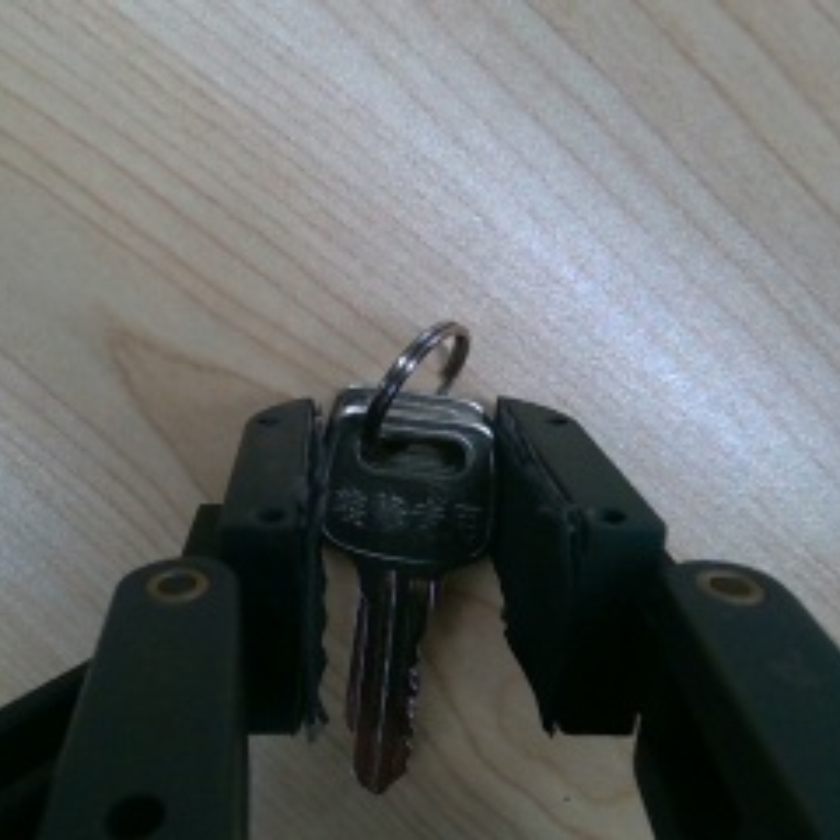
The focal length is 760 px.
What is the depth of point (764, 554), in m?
0.11
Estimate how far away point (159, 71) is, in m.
0.11
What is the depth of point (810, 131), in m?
0.11
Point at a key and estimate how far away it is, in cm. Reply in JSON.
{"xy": [407, 512], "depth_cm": 8.6}
